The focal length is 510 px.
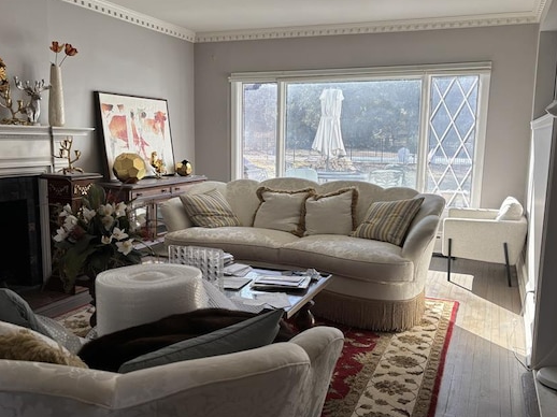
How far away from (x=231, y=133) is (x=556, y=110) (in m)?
4.56

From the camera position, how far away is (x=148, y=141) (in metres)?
5.61

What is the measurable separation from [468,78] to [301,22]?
6.20ft

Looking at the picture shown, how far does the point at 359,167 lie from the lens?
594cm

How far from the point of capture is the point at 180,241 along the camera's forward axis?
396 cm

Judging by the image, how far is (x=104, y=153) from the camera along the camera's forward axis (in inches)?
197

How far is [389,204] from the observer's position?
383 cm

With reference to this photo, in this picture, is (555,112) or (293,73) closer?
(555,112)

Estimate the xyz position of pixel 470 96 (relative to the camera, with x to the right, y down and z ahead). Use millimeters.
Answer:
(2023, -1184, 5376)

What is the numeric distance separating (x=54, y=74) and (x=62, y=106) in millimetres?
264

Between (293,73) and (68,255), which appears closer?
(68,255)

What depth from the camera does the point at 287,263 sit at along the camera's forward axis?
12.0ft

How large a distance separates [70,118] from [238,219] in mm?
1857

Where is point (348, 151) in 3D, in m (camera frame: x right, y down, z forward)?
(0.83, -0.67, 5.97)

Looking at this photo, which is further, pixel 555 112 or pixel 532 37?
pixel 532 37

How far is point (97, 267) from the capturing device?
231cm

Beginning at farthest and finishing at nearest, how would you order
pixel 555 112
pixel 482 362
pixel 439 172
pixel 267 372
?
pixel 439 172 > pixel 482 362 > pixel 555 112 > pixel 267 372

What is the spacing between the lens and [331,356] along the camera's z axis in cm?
122

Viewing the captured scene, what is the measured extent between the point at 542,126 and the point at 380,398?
218cm

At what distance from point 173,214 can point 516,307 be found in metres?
2.78

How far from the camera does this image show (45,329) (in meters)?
1.38

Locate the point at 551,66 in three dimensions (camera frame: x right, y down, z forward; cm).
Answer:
(258, -135, 484)

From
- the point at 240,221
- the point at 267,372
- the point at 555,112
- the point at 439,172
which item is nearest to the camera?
the point at 267,372
